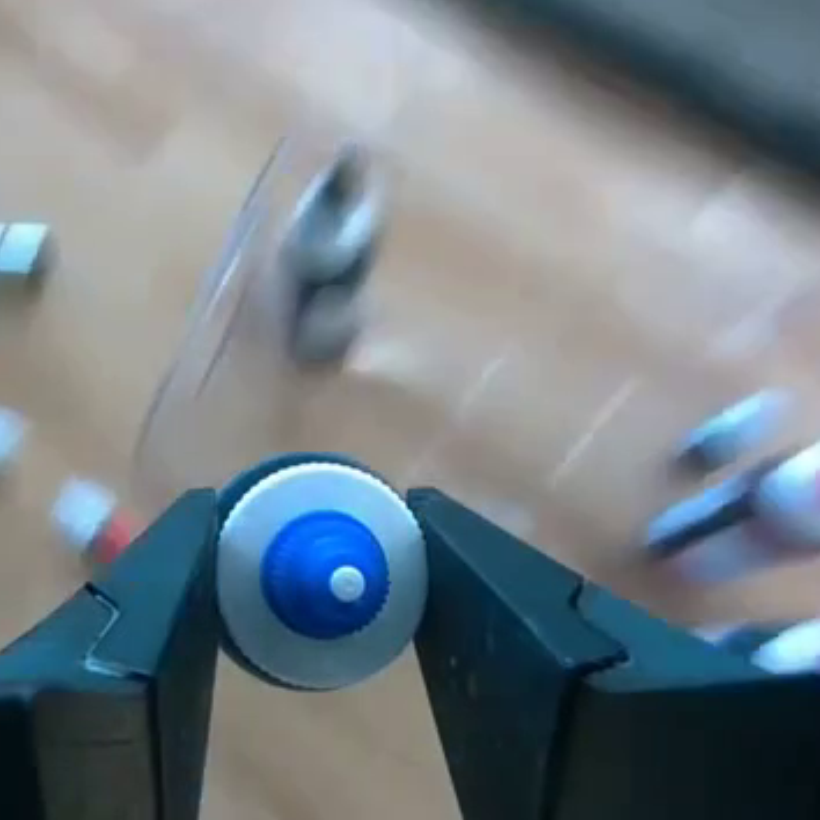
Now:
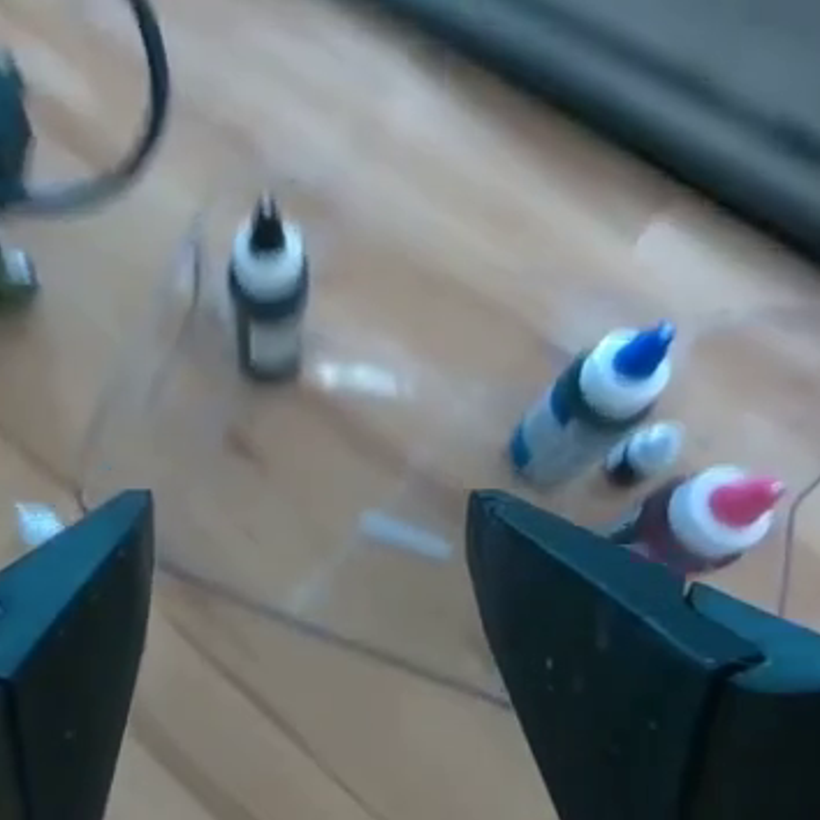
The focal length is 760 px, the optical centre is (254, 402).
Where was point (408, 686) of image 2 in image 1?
hidden
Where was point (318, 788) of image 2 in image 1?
[386, 789]
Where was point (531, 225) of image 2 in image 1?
[593, 191]
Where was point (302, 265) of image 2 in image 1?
[370, 224]
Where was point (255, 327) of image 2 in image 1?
[314, 295]
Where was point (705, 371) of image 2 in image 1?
[783, 344]
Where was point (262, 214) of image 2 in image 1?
[331, 167]
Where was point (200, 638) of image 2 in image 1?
hidden
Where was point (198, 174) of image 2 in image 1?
[237, 138]
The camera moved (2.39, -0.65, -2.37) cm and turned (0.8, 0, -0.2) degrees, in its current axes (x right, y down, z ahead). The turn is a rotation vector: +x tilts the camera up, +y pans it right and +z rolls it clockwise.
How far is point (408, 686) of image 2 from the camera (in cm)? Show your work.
Same point in image 1: hidden, so can't triangulate
Estimated depth ≈ 32.6 cm
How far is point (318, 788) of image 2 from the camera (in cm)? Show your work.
Same point in image 1: (386, 789)
Lens distortion: small
Without the rotation = (386, 789) rotated by (-0.8, 0, 0.2) degrees = (386, 803)
Shift in x = 386 − 318 = 68 px
Pixels from centre = 386 − 254 = 132 px
Depth = (focal length × move right − pixels from centre × move ahead) ÷ shift = (760 × 2.39 − 132 × (-2.37)) ÷ 68 = (1816.4 − (-312.84)) ÷ 68 = 2129.24 ÷ 68 = 31.3 cm
